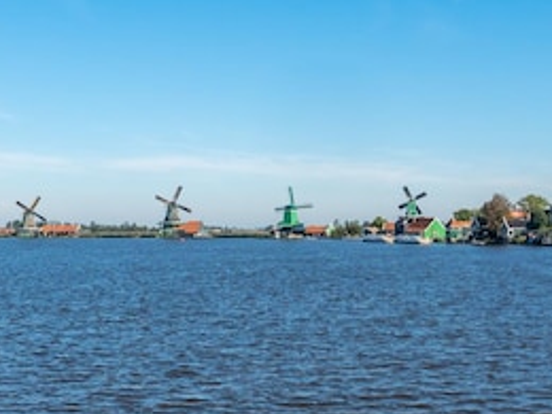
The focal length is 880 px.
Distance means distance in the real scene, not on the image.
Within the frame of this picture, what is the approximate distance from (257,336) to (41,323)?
12.7m

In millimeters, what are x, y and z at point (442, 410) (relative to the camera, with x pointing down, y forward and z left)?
(5964, 26776, -4829)

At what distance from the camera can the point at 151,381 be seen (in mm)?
30468

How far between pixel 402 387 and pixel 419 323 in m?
19.2

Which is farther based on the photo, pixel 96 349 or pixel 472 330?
pixel 472 330

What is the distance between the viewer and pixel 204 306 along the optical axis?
193ft

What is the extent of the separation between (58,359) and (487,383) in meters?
16.2

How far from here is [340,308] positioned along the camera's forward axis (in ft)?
190

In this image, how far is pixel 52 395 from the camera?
27.7 meters

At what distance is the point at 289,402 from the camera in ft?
90.5

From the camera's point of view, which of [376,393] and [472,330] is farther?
[472,330]

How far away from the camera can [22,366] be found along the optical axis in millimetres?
33213

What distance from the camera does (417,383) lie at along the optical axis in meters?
31.0

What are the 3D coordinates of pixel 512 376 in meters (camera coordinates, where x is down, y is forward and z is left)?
(6.00, 32.51, -8.32)

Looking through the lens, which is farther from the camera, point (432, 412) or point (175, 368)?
point (175, 368)

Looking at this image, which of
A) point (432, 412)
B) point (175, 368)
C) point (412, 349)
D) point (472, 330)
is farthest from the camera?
point (472, 330)

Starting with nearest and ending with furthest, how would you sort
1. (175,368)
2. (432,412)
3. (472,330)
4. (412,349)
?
(432,412)
(175,368)
(412,349)
(472,330)

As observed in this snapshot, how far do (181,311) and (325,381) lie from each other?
25484 millimetres

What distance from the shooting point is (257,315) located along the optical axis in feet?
176

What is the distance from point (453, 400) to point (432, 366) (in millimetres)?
6287

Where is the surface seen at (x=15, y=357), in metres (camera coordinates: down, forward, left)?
(6.10, 35.28, 10.52)

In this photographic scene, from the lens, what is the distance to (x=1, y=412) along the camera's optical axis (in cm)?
2532

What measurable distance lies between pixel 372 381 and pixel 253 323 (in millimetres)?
18160
